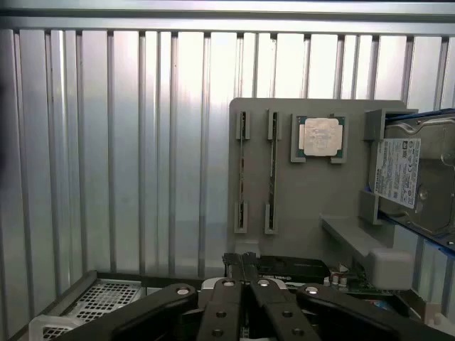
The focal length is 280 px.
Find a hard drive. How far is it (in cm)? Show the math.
Location: (416, 177)
Endpoints: (411, 114), (411, 229)
Size in pixels = 229 - 114 = 115 px
True size ~ 10.7 cm
Depth = focal length * true size / size in pixels = 280 * 10.7 / 115 = 26.1 cm
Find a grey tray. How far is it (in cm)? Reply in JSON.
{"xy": [306, 213], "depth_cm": 34.3}
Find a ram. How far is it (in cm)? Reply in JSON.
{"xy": [271, 171], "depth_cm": 33.4}
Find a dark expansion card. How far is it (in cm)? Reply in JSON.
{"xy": [292, 269], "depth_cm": 29.2}
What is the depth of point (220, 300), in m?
0.09
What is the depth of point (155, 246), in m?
0.37
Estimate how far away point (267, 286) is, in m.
0.11
